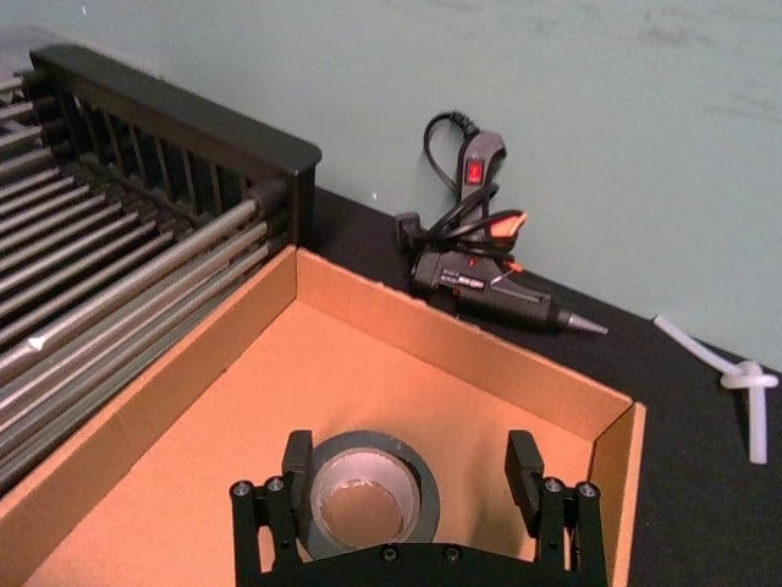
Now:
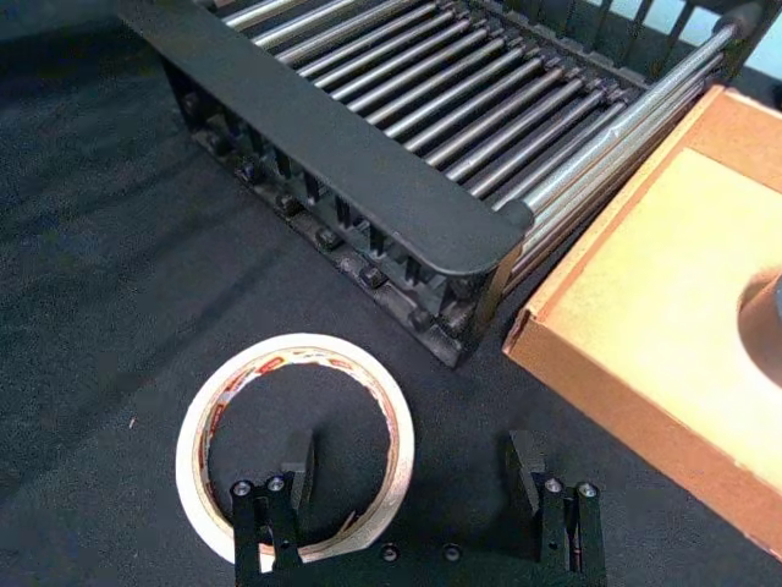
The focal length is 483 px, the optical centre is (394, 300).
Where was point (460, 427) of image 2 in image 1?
out of view
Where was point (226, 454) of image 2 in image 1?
out of view
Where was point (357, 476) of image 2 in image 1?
out of view
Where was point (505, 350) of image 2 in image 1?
out of view
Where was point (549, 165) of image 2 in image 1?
hidden
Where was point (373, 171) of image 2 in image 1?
out of view
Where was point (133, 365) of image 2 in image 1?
out of view
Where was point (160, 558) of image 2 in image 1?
out of view
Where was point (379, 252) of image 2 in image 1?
out of view
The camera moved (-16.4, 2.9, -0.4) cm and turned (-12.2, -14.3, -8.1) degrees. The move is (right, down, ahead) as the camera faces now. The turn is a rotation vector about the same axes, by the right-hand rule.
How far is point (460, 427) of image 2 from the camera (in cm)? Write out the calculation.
Match in image 1: out of view, so can't triangulate
Depth by eye ≈ 20.3 cm
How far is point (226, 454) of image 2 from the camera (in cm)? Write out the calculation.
Match in image 1: out of view, so can't triangulate
Depth by eye ≈ 19.5 cm
